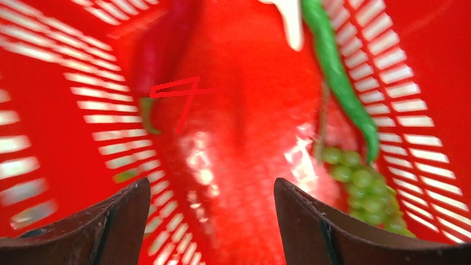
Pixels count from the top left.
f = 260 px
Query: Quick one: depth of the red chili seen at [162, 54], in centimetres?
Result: 30.9 cm
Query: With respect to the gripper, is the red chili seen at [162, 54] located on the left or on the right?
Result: Left
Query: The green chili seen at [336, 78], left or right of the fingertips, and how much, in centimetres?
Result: 14.0 cm right
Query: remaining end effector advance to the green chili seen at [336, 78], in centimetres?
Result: 17.0 cm
